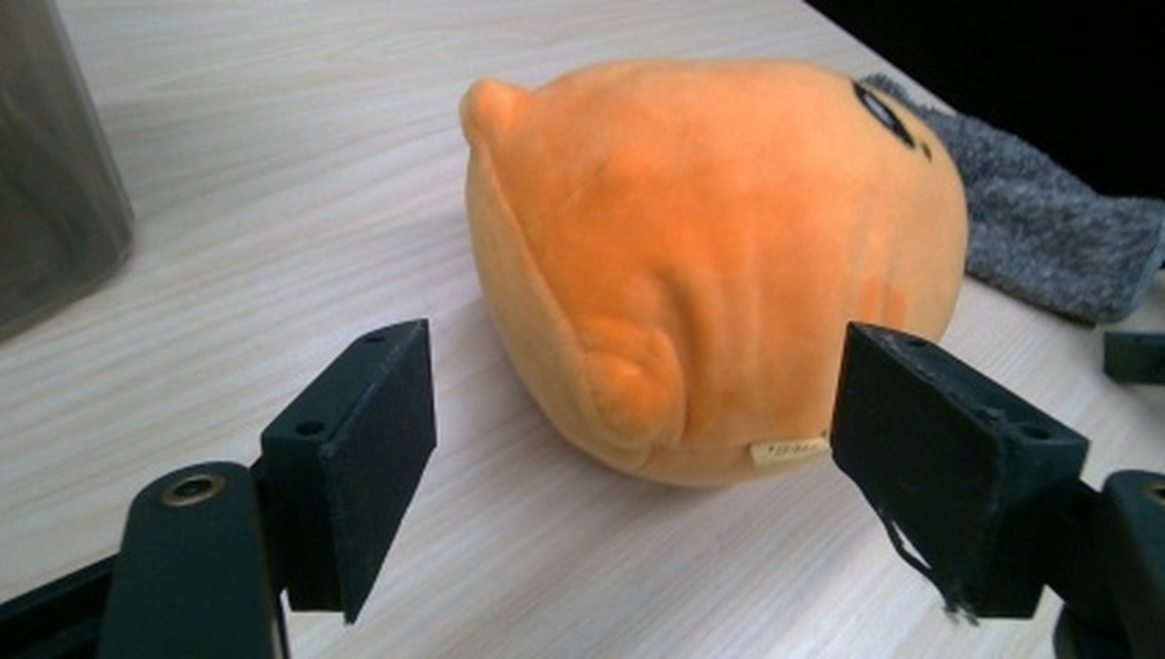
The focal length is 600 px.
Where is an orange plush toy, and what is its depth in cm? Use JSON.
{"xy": [718, 207], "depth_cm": 13.4}
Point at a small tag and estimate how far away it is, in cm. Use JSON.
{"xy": [773, 454], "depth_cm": 14.2}
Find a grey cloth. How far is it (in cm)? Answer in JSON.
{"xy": [1064, 248], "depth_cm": 28.2}
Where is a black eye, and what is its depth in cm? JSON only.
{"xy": [872, 102], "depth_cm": 15.6}
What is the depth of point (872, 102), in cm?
15.6
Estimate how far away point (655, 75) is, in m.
0.151
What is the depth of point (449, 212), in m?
0.241
